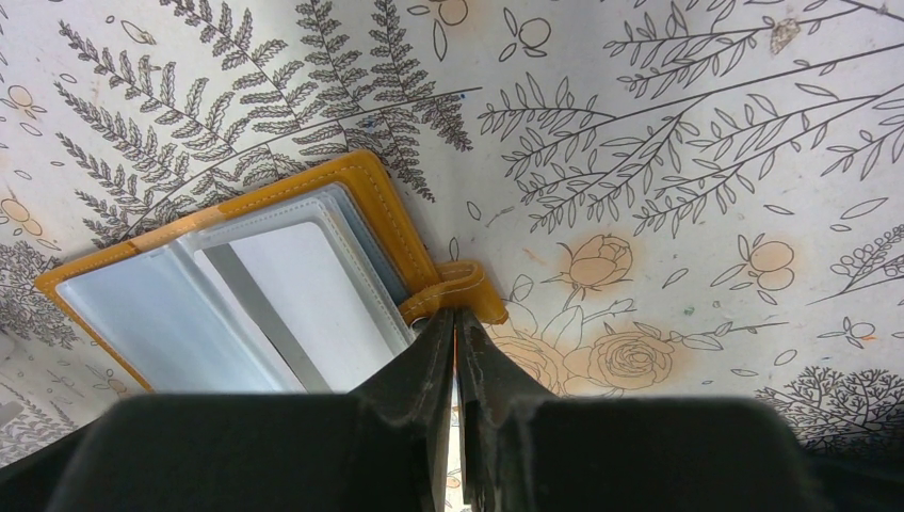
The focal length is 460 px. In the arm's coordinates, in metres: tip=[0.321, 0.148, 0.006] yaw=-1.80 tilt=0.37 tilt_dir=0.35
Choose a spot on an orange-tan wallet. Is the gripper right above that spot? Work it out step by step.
Orange-tan wallet: pixel (444, 285)
Where the gripper would land: (457, 307)
Gap right in the image ≈ -0.002 m
Gap up in the image ≈ 0.014 m
Image right, in the arm's axes = (cos(yaw), sin(yaw)) = (cos(-1.80), sin(-1.80)) = (-0.227, -0.974)
Image up, in the arm's axes = (-sin(yaw), cos(yaw)) = (0.974, -0.227)
Move = gap right × image right + gap up × image up = -0.002 × (-0.227, -0.974) + 0.014 × (0.974, -0.227) = (0.014, -0.001) m
Target = tip + move = (0.321, 0.148) + (0.014, -0.001) = (0.335, 0.147) m
Distance to move = √(0.014² + (-0.001)²) = 0.014 m
Lined up (within 0.02 m)? 0.014 < 0.02, so yes
